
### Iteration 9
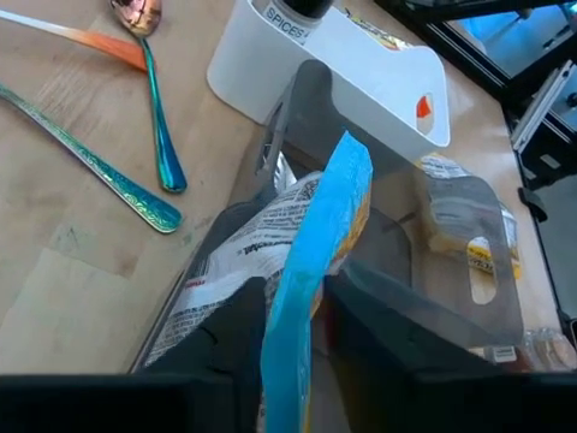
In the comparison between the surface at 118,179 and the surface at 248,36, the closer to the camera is the surface at 118,179.
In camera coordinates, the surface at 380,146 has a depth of 0.310 meters.

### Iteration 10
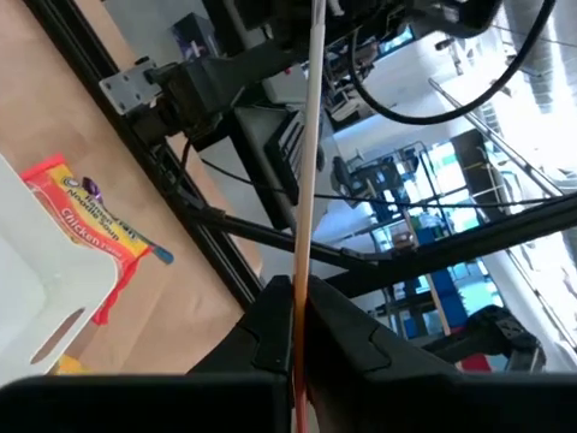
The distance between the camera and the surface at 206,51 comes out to 3.018 meters.
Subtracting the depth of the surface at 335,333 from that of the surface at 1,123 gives 0.286 meters.

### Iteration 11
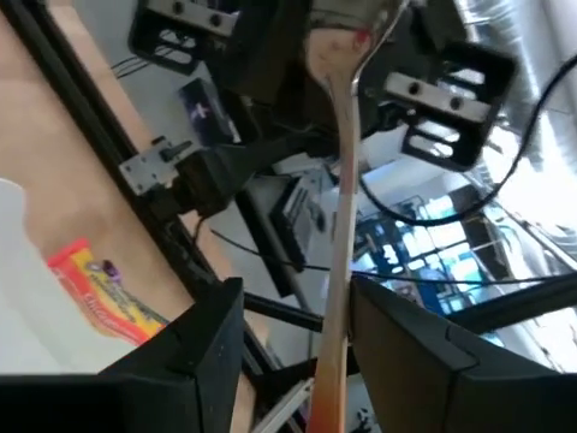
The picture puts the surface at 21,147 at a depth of 0.405 meters.

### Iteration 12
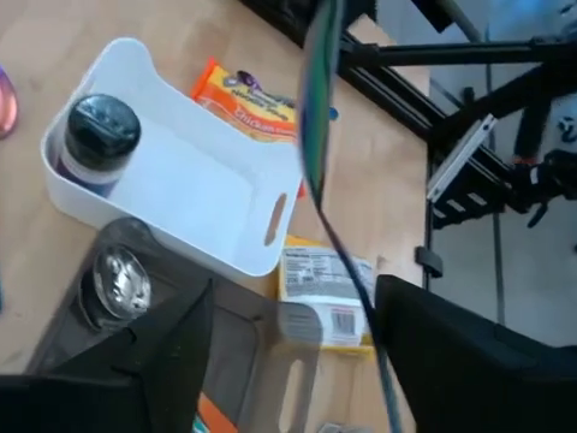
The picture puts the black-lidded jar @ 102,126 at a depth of 0.231 meters.
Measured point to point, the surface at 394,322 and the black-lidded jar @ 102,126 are 0.211 meters apart.
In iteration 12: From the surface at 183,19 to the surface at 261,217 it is 0.259 meters.

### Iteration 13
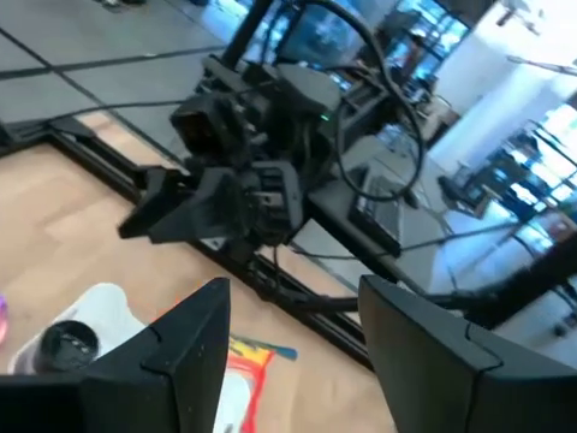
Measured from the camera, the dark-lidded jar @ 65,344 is 0.281 meters away.
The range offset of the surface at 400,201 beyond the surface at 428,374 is 1.172 meters.
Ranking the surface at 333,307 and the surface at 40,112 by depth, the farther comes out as the surface at 40,112.
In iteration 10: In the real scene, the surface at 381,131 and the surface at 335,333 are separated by 5.195 meters, point to point.
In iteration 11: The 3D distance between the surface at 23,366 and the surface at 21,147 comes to 0.237 meters.
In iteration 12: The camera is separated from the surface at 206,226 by 0.379 meters.
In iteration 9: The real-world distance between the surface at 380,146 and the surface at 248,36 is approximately 0.128 meters.
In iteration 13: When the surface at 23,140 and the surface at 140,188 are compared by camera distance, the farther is the surface at 23,140.
